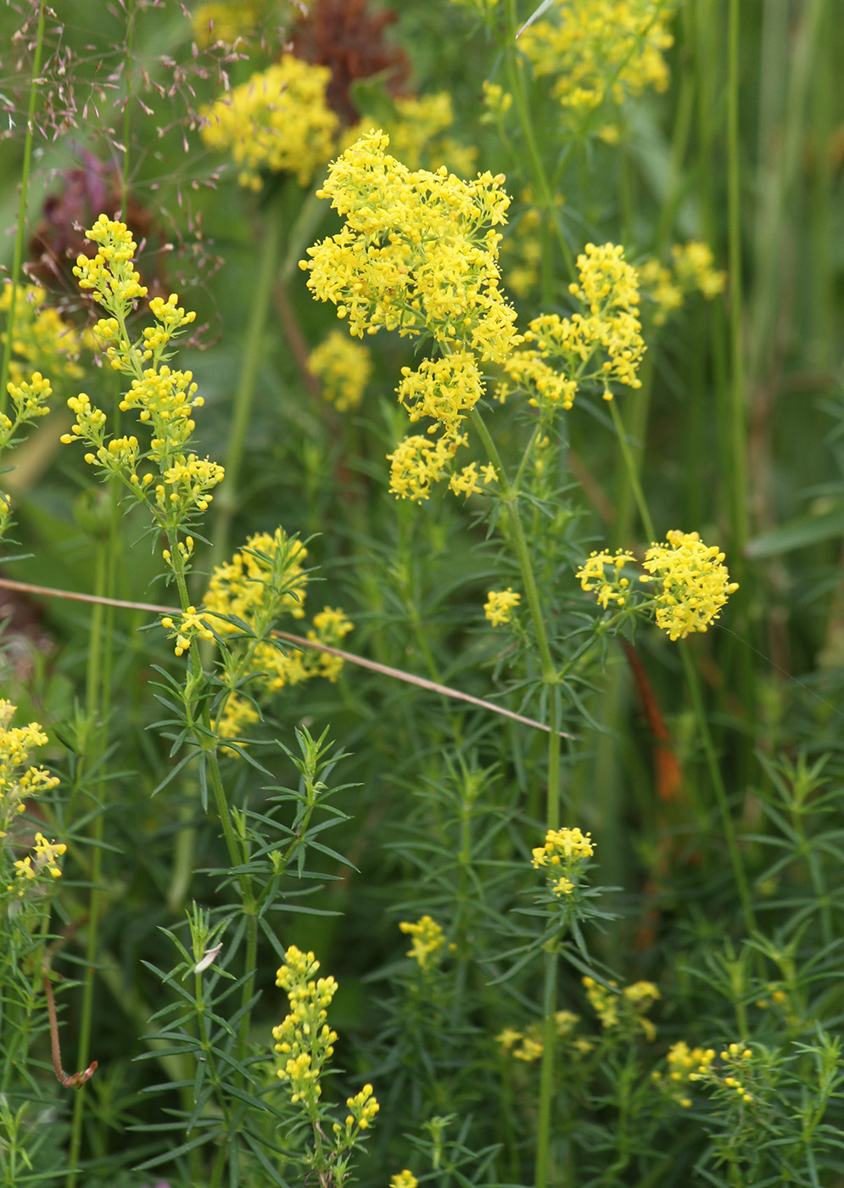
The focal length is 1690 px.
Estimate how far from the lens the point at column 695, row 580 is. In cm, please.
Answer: Around 34.7 cm.
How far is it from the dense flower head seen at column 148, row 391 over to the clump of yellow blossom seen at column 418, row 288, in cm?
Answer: Around 5.8 cm.
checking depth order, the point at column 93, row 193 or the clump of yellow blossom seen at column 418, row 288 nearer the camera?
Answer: The clump of yellow blossom seen at column 418, row 288.
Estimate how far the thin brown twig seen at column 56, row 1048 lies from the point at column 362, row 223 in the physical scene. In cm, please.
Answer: Around 18.7 cm.
